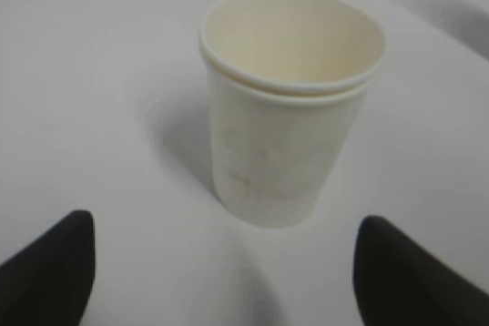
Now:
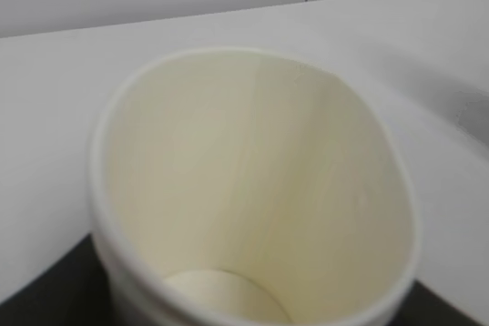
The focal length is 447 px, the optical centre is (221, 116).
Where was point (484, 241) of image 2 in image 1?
[448, 108]
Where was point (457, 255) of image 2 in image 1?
[425, 115]
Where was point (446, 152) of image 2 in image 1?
[436, 56]
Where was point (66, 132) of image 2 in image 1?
[161, 44]
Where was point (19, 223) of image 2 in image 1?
[145, 93]
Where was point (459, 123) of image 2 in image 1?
[452, 36]
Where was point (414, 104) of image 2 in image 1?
[419, 23]
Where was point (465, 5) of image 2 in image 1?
out of view
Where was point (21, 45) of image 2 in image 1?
out of view
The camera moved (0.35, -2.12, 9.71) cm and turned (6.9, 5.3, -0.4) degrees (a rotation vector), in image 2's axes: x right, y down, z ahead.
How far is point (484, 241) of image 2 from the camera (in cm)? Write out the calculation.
In image 1: (448, 108)
Lens distortion: small
Corrected for the turn = (448, 108) rotated by (-6.9, -5.3, 0.4) degrees = (399, 163)
Parallax in x = 399 - 484 = -85 px
Pixels from centre = 399 - 221 = 178 px
Depth = (focal length * move right - pixels from centre * move ahead) / parallax = (447 * 0.35 - 178 * 9.71) / (-85) = (156.45 - 1728.38) / (-85) = -1571.93 / (-85) = 18.5 cm
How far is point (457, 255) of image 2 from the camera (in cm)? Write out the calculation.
In image 1: (425, 115)
Lens distortion: small
Corrected for the turn = (425, 115) rotated by (-6.9, -5.3, 0.4) degrees = (378, 169)
Parallax in y = 169 - 255 = -86 px
Pixels from centre = 169 - 116 = 53 px
Depth = (focal length * move down - pixels from centre * move ahead) / parallax = (447 * (-2.12) - 53 * 9.71) / (-86) = (-947.64 - 514.63) / (-86) = -1462.27 / (-86) = 17.0 cm
